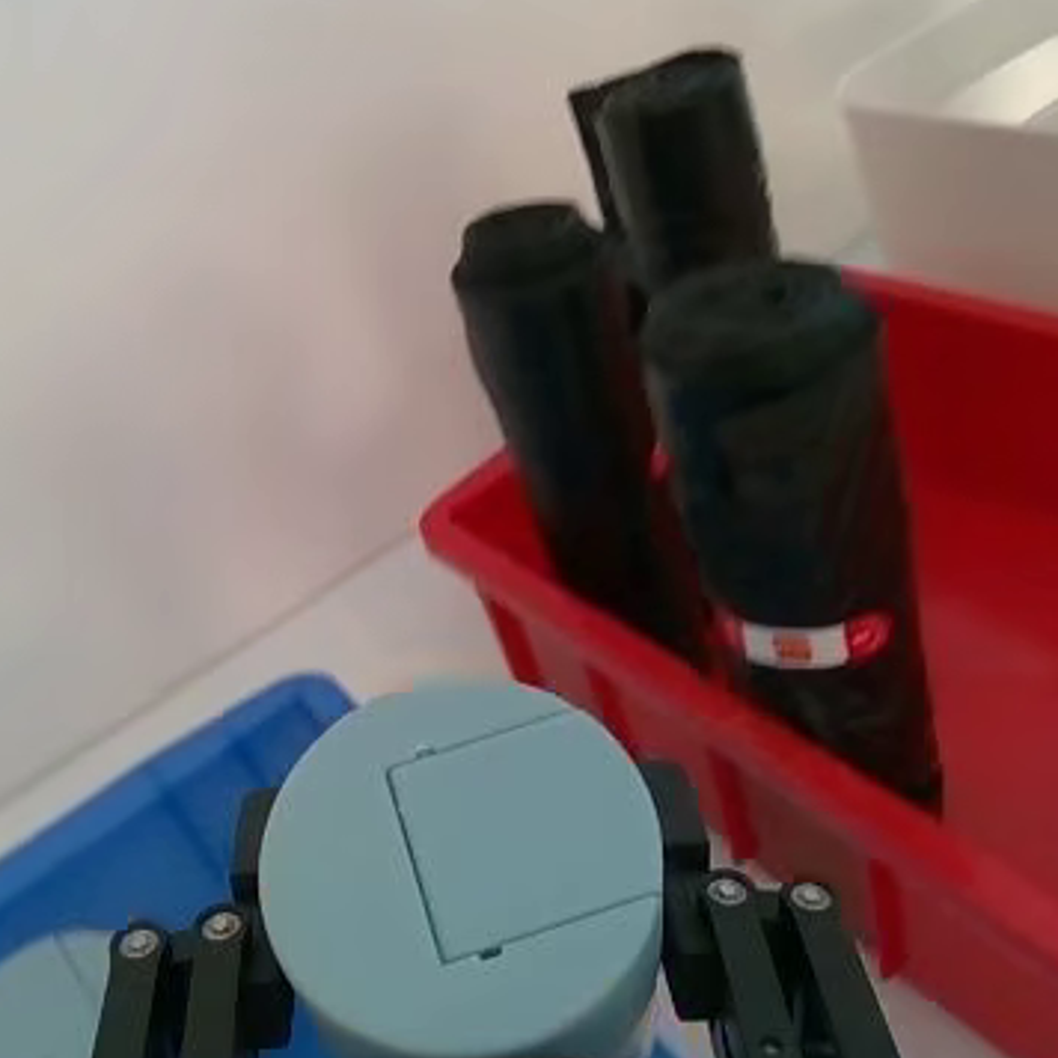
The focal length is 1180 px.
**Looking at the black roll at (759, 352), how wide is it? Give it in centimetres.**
Close to 4cm.

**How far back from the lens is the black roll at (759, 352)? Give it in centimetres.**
20cm.

